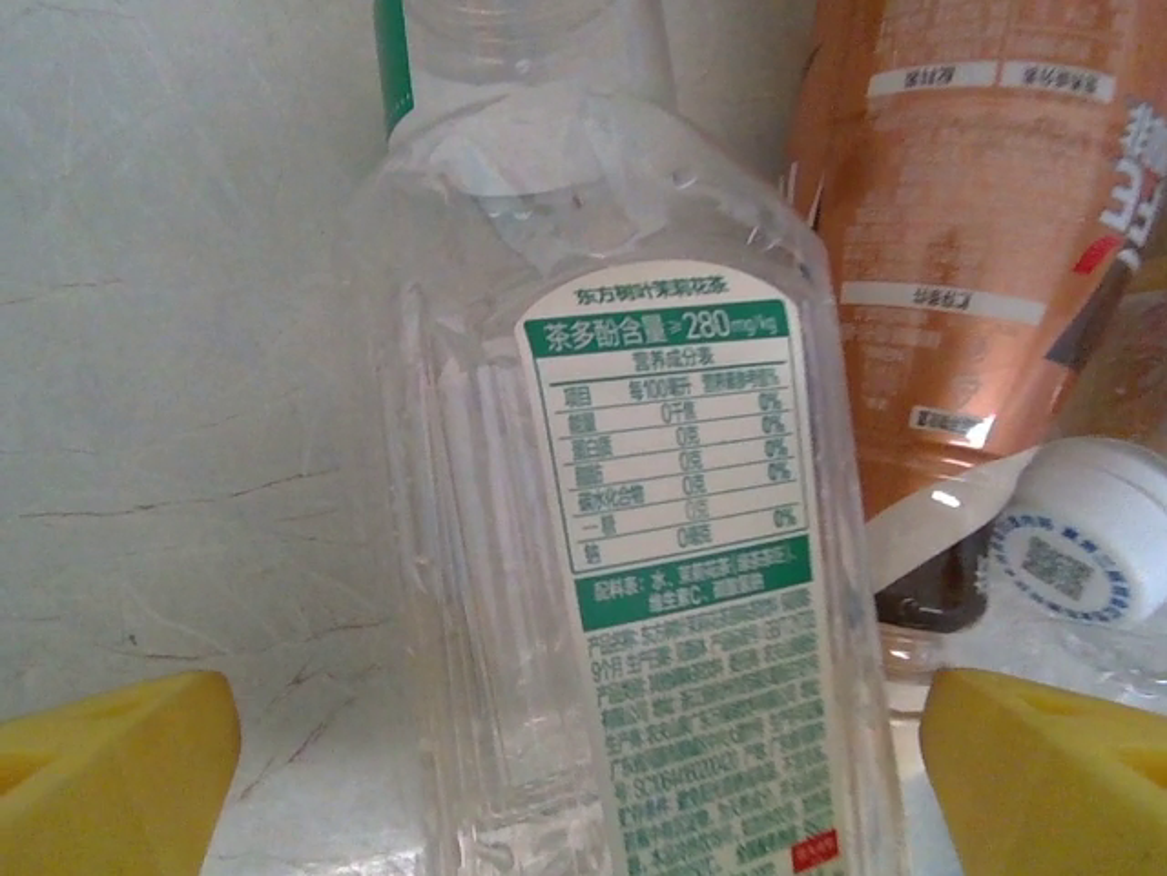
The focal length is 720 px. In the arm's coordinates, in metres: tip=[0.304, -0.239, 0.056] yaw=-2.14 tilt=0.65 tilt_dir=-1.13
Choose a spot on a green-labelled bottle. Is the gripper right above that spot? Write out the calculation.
Green-labelled bottle: pixel (657, 584)
Spot straight below the gripper: (579, 711)
Error right in the image: about -0.002 m
Error up in the image: about 0.019 m
Image right, in the arm's axes = (cos(yaw), sin(yaw)) = (cos(-2.14), sin(-2.14)) = (-0.539, -0.842)
Image up, in the arm's axes = (-sin(yaw), cos(yaw)) = (0.842, -0.539)
Move = error right * image right + error up * image up = -0.002 * (-0.539, -0.842) + 0.019 * (0.842, -0.539) = (0.017, -0.009) m
Target = tip + move = (0.304, -0.239) + (0.017, -0.009) = (0.321, -0.248) m
Distance to move = sqrt(0.017^2 + (-0.009)^2) = 0.019 m
Lined up (within 0.02 m)? 0.019 < 0.02, so yes
